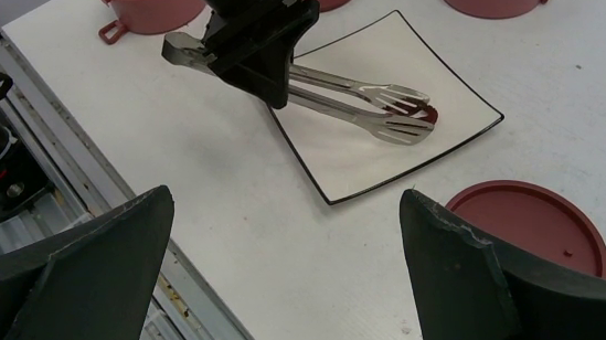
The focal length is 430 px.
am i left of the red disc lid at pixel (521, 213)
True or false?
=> true
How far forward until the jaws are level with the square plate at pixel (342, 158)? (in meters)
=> roughly 0.210 m
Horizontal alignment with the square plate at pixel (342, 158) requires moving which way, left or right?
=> right
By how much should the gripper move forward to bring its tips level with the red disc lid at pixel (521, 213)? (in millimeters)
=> roughly 135 mm
